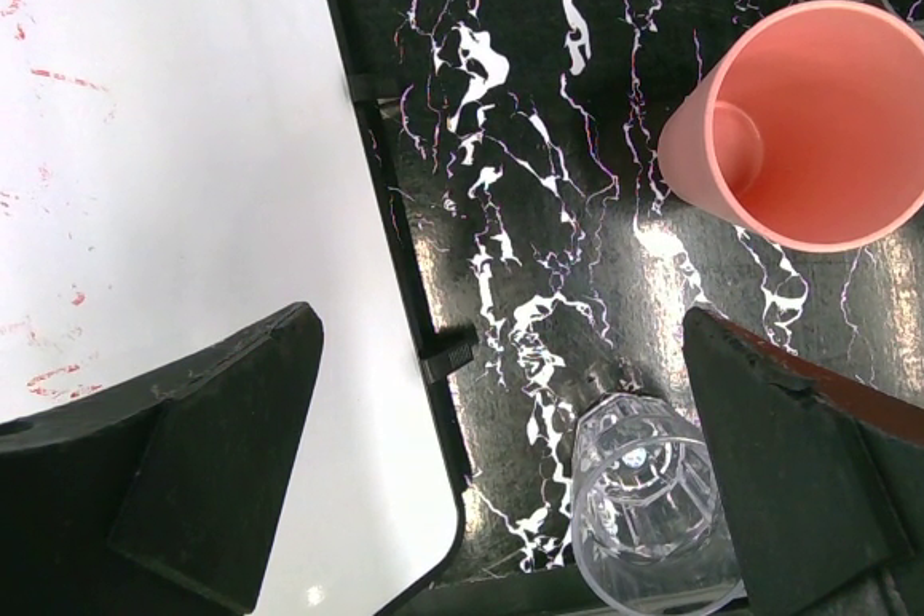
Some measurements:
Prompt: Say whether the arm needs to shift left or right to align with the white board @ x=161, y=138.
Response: left

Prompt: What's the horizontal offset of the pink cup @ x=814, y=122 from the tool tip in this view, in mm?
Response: right by 142 mm

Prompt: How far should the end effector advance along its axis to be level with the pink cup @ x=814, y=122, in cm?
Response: ~14.8 cm

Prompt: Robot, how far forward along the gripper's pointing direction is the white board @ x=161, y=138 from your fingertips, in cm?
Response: ~10.5 cm

